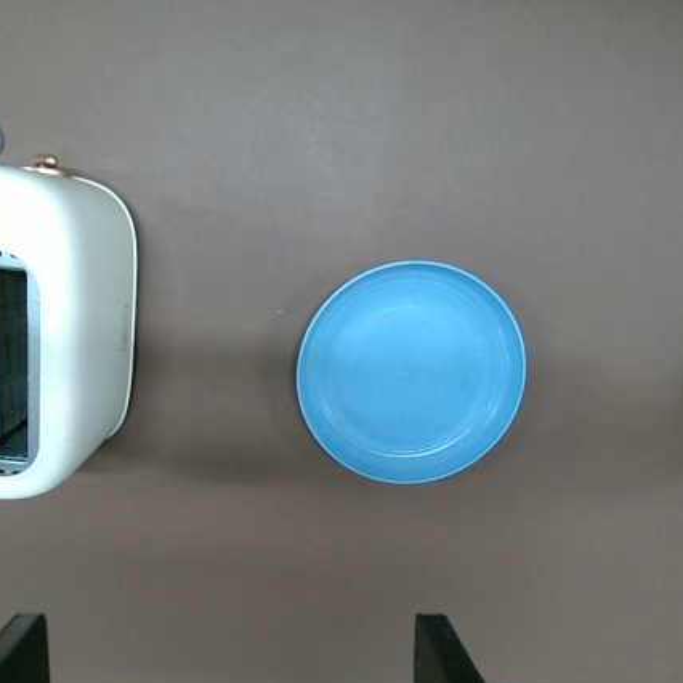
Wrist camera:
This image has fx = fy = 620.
<question>Sideways, where's the toaster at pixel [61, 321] compared to the fingertips? In cm, please.</question>
<answer>12.6 cm left</answer>
<question>If the end effector travels 30 cm straight along where it's pointed, does it stop short of the toaster?</question>
<answer>No</answer>
